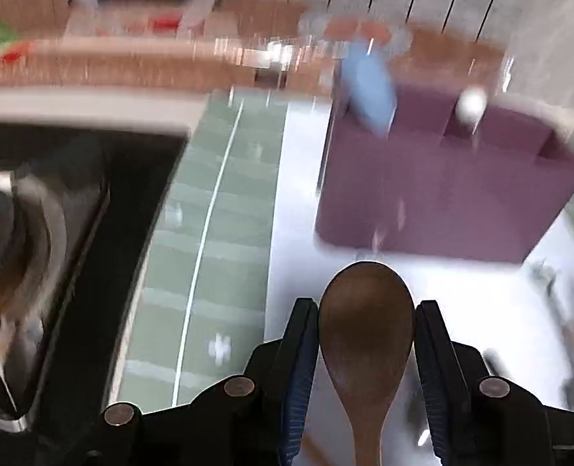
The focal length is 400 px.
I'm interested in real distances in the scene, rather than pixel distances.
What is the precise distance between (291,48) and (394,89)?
16.0 cm

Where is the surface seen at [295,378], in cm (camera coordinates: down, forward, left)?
(3.2, 8.5, -0.1)

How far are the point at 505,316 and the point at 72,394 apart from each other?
0.969ft

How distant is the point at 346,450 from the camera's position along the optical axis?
0.644 ft

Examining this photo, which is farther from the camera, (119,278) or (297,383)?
(119,278)

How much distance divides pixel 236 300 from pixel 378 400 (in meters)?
0.152

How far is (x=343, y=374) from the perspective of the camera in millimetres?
119

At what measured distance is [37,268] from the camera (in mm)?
242

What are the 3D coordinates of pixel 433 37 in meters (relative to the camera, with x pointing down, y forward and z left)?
(-0.202, 0.359, -0.145)

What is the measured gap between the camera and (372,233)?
0.274m

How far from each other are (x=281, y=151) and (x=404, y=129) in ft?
0.394

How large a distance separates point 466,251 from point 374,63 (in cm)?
15.5

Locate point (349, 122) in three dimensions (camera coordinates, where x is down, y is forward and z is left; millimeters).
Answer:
(-62, 218, -34)

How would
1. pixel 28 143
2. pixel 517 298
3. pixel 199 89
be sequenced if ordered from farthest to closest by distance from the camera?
1. pixel 199 89
2. pixel 28 143
3. pixel 517 298

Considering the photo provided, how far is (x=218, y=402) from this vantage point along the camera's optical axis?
0.244 feet

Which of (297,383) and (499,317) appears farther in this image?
(499,317)

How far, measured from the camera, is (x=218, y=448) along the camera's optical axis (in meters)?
0.062

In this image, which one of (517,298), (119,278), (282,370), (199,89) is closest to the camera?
(282,370)

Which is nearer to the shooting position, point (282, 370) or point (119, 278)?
point (282, 370)

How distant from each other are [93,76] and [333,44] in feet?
0.901

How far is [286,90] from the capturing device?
1.337ft

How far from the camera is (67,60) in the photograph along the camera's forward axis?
0.387 meters

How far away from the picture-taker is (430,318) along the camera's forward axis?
0.339 feet
